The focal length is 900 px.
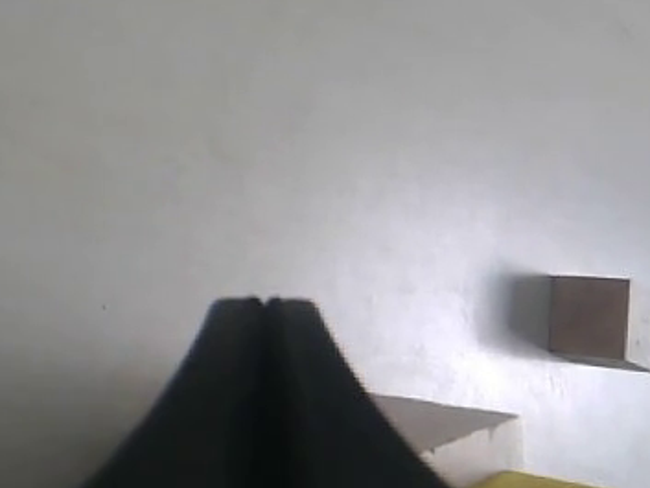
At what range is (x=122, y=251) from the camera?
0.862ft

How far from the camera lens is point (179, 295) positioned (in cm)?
28.0

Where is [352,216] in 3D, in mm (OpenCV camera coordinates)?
(11, -11, 350)

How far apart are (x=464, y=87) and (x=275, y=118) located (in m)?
0.135

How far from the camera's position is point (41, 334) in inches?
9.54

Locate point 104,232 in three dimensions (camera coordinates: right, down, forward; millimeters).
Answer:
(-63, -3, 257)

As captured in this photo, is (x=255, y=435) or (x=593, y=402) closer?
(x=255, y=435)

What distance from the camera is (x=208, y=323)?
0.109 m

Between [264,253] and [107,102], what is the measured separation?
0.081m

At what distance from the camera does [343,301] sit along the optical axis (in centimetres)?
34.5

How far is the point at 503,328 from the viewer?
441 mm

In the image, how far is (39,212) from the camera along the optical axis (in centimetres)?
24.0

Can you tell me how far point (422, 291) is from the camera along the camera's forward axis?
0.387 metres

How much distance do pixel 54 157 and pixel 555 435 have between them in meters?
0.322

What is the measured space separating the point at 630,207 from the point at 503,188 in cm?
15.7

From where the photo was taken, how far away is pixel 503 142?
44.6 centimetres

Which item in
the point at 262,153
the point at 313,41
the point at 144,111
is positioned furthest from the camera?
the point at 313,41

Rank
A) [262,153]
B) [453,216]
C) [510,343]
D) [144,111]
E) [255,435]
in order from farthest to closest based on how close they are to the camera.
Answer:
[510,343]
[453,216]
[262,153]
[144,111]
[255,435]

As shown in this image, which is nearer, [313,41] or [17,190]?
[17,190]

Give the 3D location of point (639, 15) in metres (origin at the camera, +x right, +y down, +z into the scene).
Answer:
(0.203, -0.148, 0.591)

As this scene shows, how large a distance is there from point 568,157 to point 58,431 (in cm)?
34.1

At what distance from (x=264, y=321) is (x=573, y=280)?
0.390 metres

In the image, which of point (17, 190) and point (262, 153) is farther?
point (262, 153)
